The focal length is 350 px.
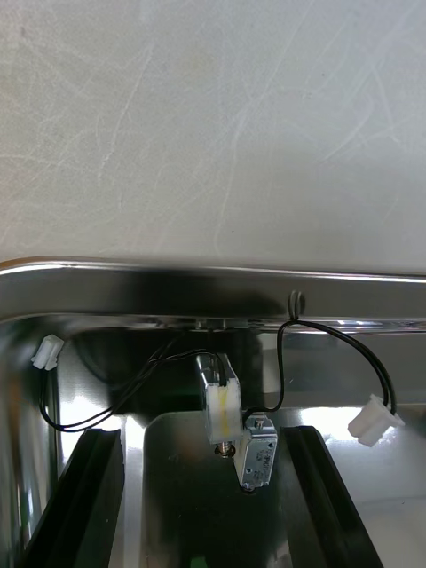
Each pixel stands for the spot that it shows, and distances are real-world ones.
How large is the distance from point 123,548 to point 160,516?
0.02 meters

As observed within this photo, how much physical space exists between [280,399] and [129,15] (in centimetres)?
12.3

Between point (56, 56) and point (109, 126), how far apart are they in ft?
0.07

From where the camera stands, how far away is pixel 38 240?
0.10 metres

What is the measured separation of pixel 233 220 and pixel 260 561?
0.14 metres

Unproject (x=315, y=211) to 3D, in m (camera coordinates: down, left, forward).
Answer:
(-0.020, -0.034, 0.107)

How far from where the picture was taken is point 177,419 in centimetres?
11.8

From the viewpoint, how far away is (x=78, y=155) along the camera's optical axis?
0.307 feet

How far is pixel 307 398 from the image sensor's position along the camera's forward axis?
0.12 meters

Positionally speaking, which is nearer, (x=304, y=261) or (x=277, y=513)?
(x=304, y=261)

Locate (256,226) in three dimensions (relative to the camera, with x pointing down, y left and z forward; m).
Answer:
(-0.015, -0.016, 0.106)

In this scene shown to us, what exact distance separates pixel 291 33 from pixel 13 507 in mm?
160

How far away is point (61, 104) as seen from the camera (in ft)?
0.29

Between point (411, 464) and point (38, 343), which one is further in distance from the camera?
point (411, 464)

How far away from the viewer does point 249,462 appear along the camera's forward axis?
4.44 inches

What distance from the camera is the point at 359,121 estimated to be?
0.334 feet

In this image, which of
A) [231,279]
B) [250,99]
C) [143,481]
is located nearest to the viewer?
[231,279]

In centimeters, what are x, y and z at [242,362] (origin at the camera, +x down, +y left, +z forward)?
(2.9, -1.3, 11.6)

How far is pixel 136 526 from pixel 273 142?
14.2 centimetres

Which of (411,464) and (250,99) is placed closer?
(250,99)

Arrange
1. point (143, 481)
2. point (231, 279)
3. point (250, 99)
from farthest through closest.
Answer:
point (143, 481), point (250, 99), point (231, 279)

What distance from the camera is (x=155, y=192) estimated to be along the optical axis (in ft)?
0.33

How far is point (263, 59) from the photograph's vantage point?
93 mm
